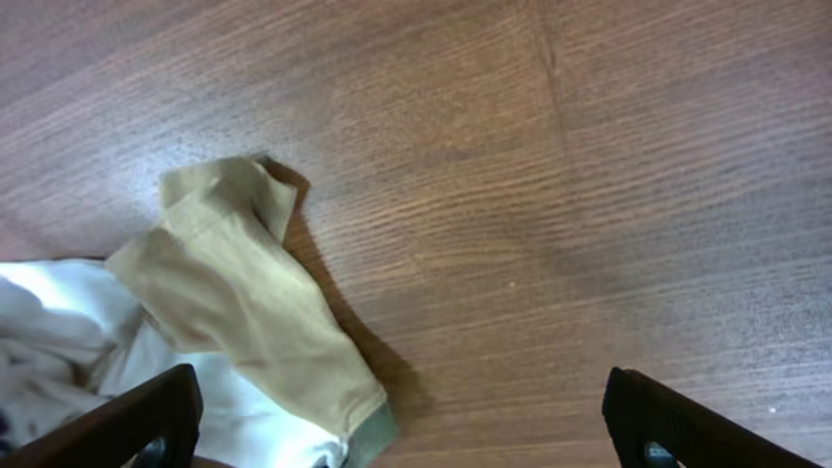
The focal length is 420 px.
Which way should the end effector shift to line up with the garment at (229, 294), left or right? left
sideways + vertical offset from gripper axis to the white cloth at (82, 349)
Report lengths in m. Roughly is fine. left 0.19 m / down 0.09 m
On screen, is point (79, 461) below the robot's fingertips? yes
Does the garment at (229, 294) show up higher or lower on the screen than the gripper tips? higher
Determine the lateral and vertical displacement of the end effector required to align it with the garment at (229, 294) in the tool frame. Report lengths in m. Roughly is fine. left 0.09 m / down 0.04 m
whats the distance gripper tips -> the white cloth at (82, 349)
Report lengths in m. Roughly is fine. 0.24 m
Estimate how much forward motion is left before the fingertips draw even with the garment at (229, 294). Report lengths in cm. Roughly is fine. 10 cm
